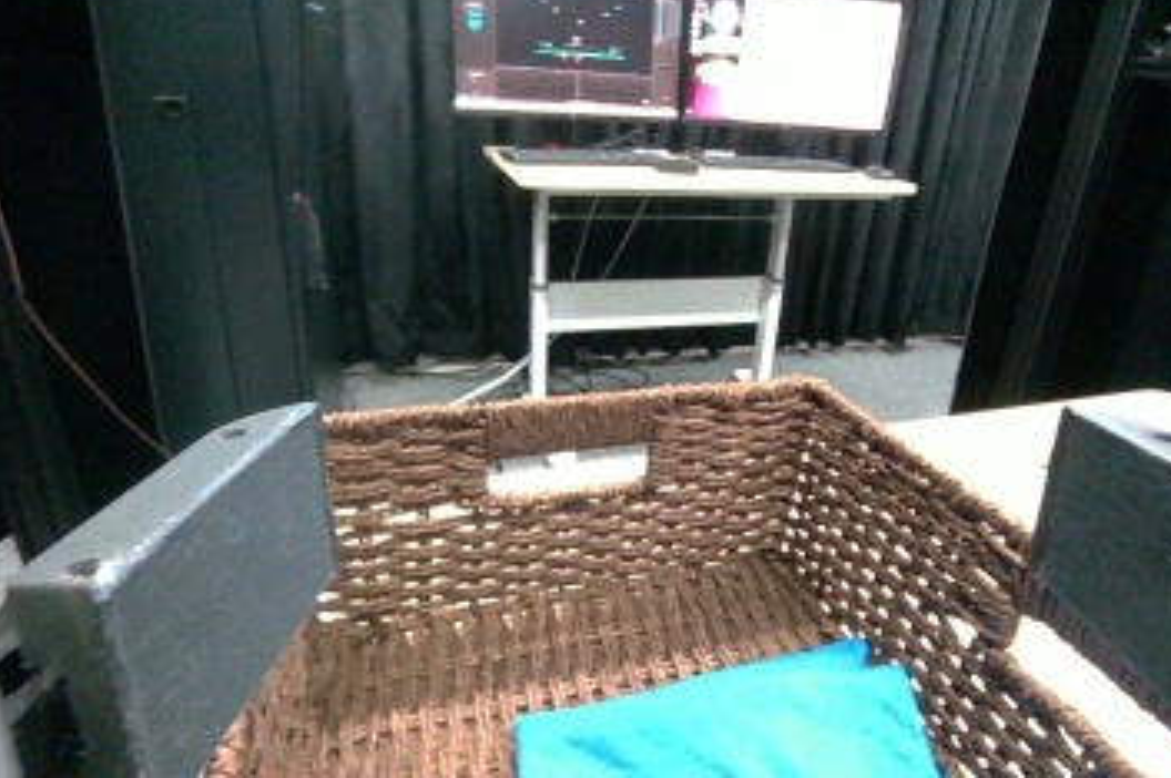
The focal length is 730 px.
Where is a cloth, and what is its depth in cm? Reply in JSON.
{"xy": [730, 729], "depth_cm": 27.0}
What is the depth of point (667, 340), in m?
2.681
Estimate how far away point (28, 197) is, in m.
1.083
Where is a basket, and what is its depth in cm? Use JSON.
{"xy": [580, 523], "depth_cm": 36.5}
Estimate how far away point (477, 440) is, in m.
0.326
